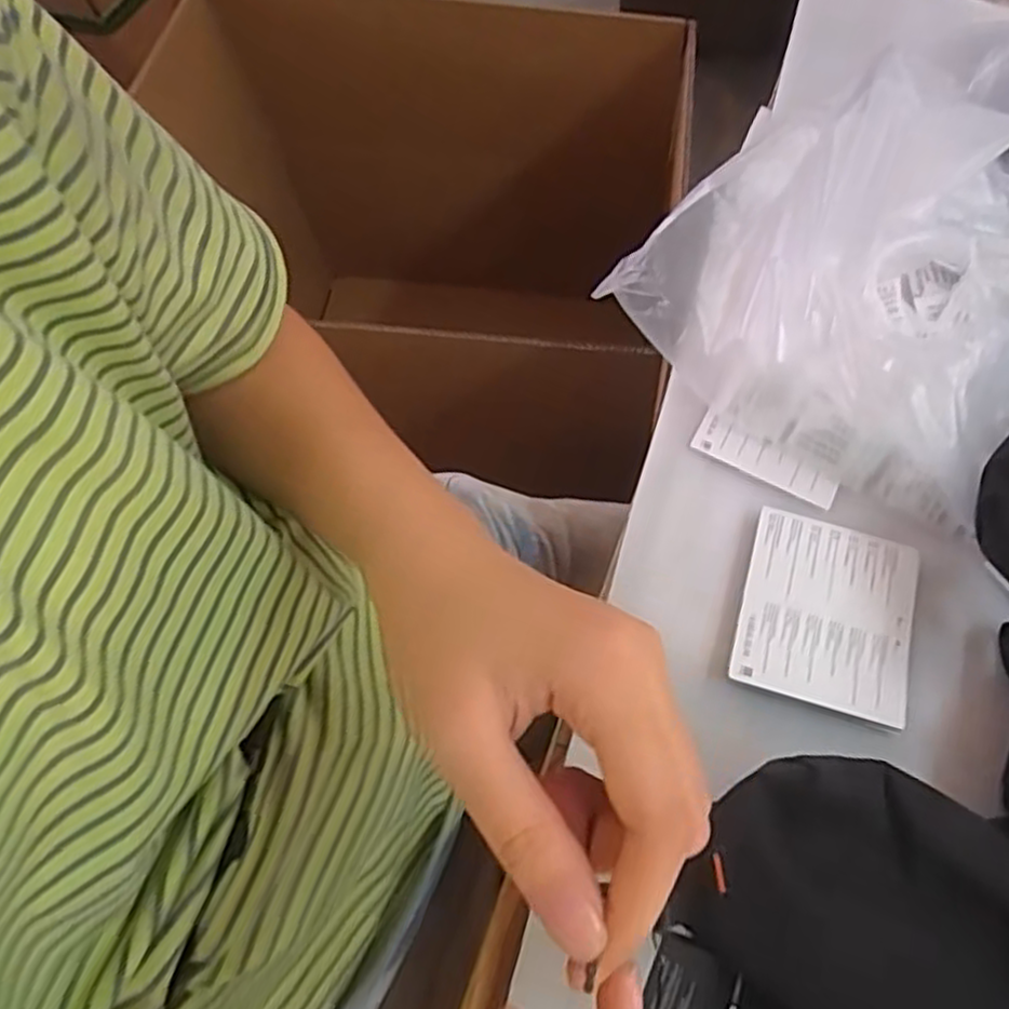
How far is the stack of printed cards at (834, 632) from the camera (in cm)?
41.5
